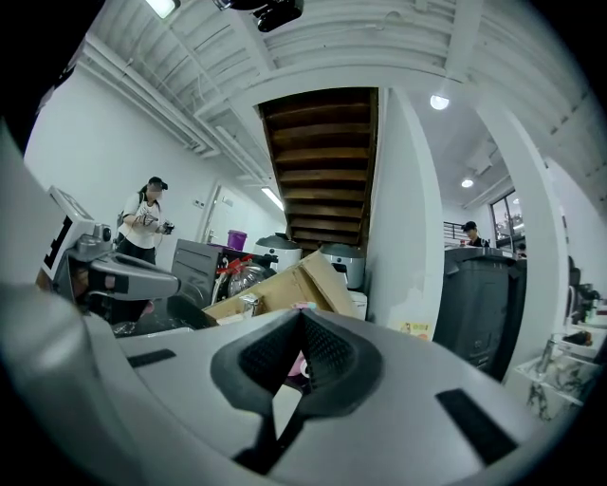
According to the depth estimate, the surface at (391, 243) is 104 centimeters from the camera.
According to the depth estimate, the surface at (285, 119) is 136 centimeters from the camera.
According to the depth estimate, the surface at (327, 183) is 186 centimeters from the camera.
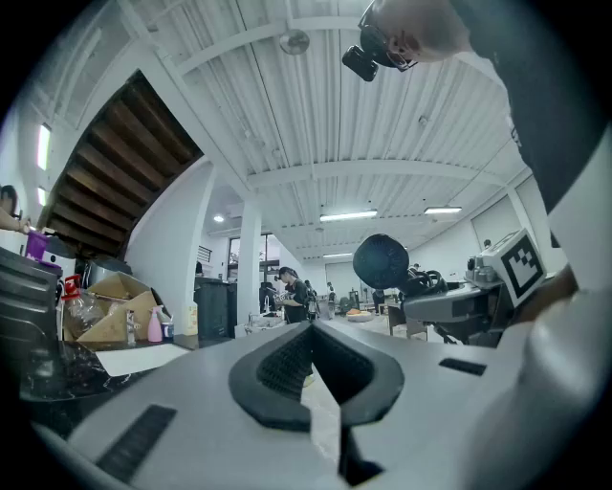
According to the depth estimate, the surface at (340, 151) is 176 centimeters from the camera.
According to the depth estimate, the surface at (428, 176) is 207 centimeters from the camera.
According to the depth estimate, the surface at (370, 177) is 223 centimeters from the camera.
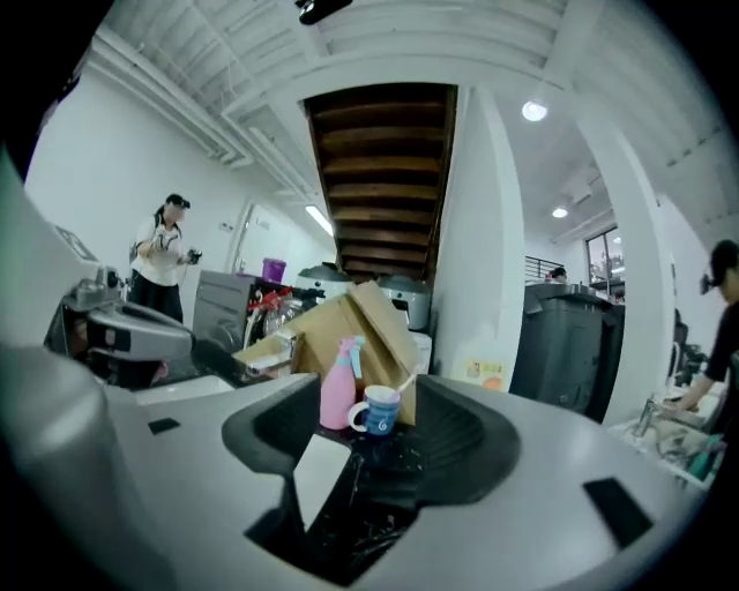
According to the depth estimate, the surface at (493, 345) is 27 centimeters from the camera.
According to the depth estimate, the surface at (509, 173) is 55 centimeters from the camera.
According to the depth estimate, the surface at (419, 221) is 180 centimeters from the camera.
